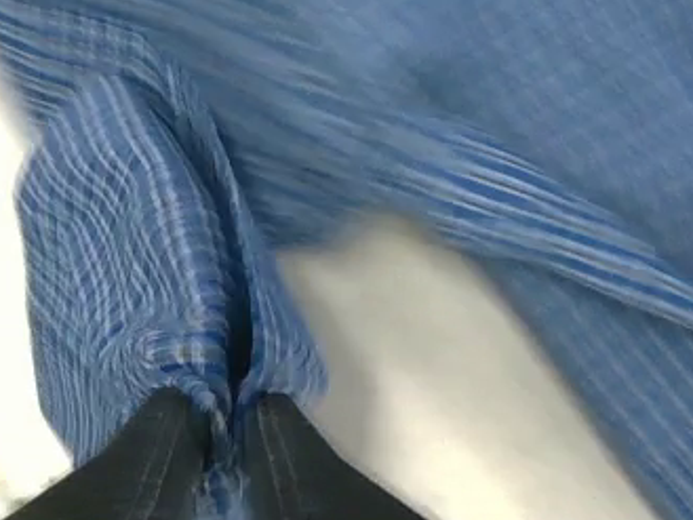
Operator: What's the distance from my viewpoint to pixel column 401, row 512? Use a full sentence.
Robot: Seen from the camera, pixel column 401, row 512 lies at a depth of 8.9 centimetres.
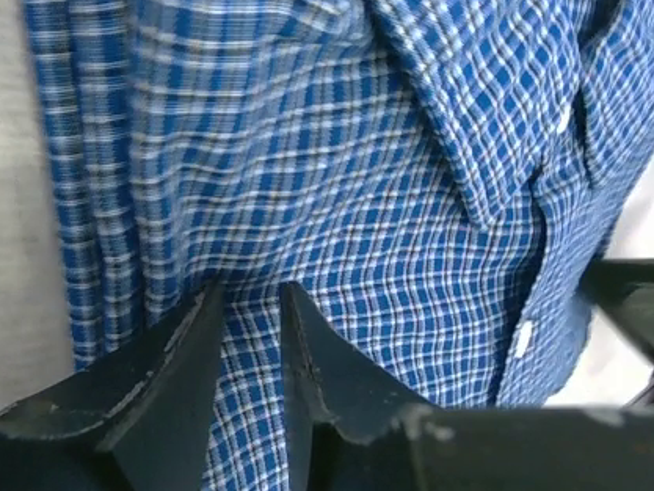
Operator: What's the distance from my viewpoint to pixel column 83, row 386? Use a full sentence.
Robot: Seen from the camera, pixel column 83, row 386 lies at a depth of 8.1 centimetres.
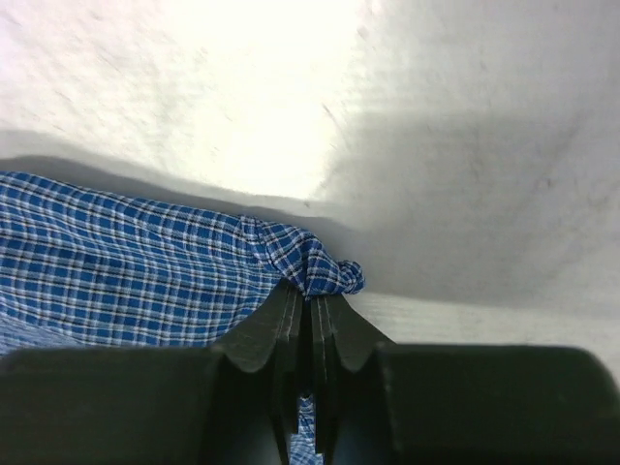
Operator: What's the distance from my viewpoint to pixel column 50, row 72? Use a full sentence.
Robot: Seen from the camera, pixel column 50, row 72 lies at a depth of 14.2 centimetres.
